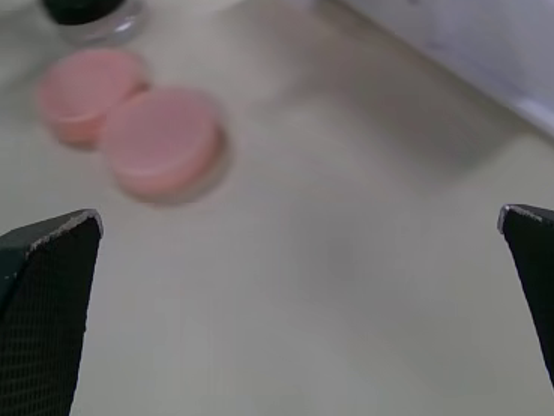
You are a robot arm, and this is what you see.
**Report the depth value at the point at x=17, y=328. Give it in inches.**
2.6 inches.

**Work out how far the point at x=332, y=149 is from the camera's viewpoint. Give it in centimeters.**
25.7 centimeters.

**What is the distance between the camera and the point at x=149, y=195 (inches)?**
10.0 inches.

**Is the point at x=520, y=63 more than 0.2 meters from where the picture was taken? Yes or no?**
Yes.

